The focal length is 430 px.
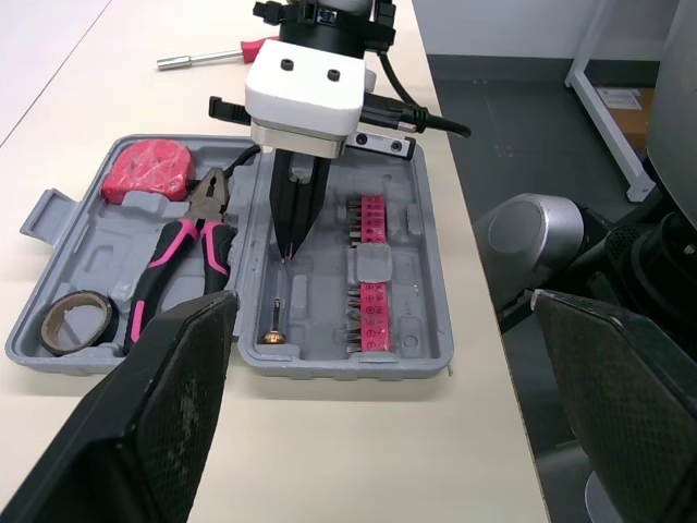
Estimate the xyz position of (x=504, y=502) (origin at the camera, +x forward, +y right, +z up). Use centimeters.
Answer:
(20.5, 7.4, -11.4)

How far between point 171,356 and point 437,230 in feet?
0.856

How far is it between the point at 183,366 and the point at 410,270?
22.1cm

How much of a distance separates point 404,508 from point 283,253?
157 mm

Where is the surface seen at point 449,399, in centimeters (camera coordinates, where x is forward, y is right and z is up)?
(23.4, 5.4, -7.3)

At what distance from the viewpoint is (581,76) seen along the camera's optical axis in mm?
1622

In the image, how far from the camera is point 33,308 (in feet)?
0.806

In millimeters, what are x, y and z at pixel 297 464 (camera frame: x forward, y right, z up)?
(211, -26, -98)

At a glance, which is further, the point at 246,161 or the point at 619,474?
the point at 246,161

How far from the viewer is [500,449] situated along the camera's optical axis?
0.220 meters

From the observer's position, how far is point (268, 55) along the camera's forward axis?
0.555 ft

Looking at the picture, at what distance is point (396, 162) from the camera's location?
34.2 cm

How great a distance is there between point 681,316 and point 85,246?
0.390 metres

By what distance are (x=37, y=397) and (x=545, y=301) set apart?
0.256 meters

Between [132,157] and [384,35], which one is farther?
[132,157]

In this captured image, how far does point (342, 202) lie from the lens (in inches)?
12.15

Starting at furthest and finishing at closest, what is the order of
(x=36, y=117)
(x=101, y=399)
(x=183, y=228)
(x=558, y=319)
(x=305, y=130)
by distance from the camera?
(x=36, y=117), (x=183, y=228), (x=305, y=130), (x=558, y=319), (x=101, y=399)

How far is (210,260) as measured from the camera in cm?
26.6

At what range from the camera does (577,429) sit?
8.5 centimetres

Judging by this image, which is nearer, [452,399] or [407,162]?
[452,399]

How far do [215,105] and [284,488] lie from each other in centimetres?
20.3

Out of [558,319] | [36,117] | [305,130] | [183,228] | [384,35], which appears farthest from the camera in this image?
[36,117]

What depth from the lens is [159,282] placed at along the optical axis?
0.259 meters
